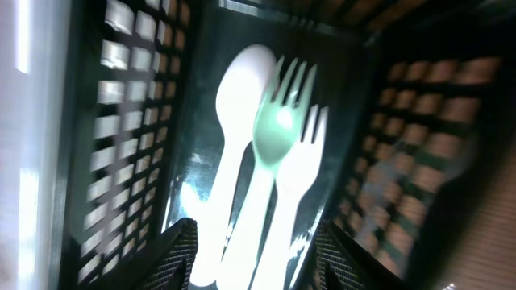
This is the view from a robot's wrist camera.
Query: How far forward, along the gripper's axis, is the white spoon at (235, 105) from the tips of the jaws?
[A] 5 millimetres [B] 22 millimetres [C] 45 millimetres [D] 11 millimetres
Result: [C]
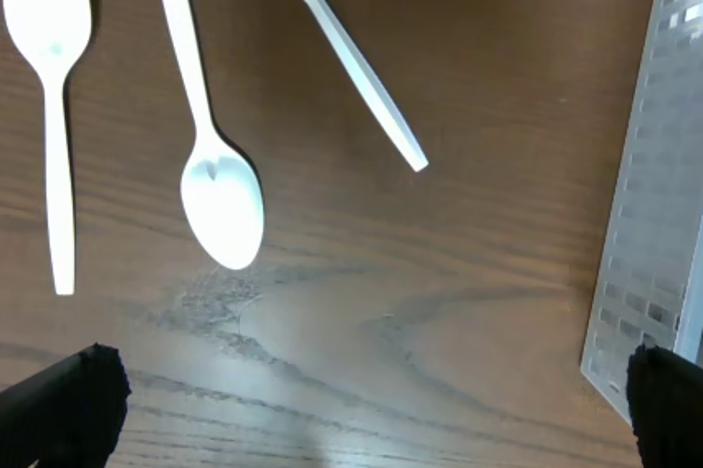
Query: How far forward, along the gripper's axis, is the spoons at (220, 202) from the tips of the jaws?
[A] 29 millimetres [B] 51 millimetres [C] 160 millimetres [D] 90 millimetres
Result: [C]
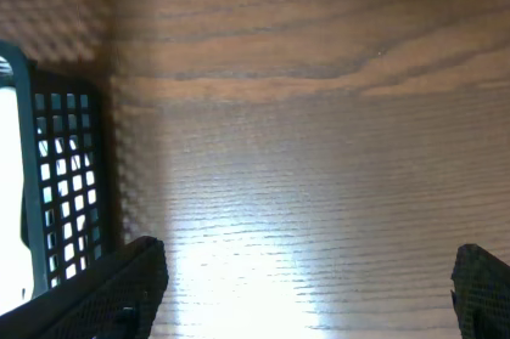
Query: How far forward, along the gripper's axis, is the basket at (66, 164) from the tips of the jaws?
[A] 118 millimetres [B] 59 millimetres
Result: [A]
